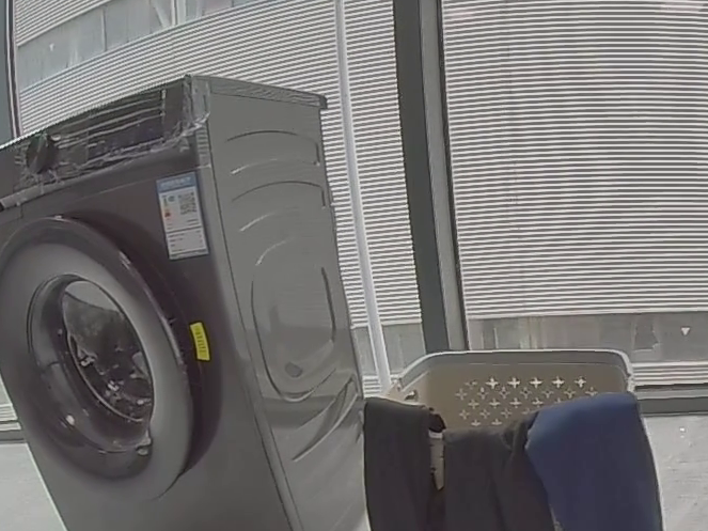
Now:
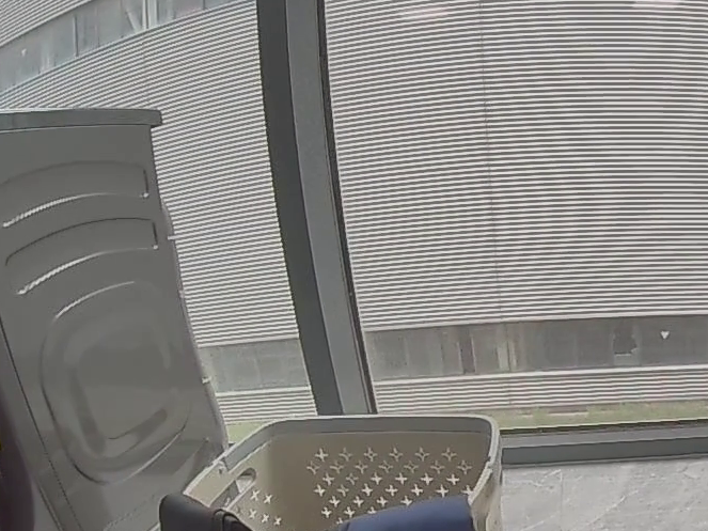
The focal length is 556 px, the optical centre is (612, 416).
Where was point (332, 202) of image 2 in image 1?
[445, 185]
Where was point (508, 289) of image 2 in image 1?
[594, 264]
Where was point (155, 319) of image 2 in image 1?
[321, 271]
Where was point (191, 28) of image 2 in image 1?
[317, 27]
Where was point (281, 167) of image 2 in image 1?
[410, 152]
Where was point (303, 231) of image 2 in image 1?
[428, 208]
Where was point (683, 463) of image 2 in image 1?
out of view
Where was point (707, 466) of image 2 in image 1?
out of view
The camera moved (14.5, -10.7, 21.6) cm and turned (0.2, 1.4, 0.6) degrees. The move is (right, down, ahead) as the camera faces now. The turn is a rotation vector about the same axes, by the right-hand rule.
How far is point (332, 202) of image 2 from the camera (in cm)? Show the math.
In image 1: (445, 185)
Lens distortion: too large to triangulate
Depth by eye ≈ 107.4 cm
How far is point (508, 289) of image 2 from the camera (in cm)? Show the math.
In image 1: (594, 264)
Lens distortion: small
With the camera's turn undone = (594, 264) rotated by (-0.2, -1.4, -0.6) degrees = (579, 266)
Shift in x = 579 − 508 = 71 px
Pixels from centre = 579 − 612 = -33 px
Depth = (focal length × move right − pixels from centre × move ahead) / shift = (556 × 14.5 − (-33) × 21.6) / 71 = (8062 − (-712.8)) / 71 = 8774.8 / 71 = 123.6 cm
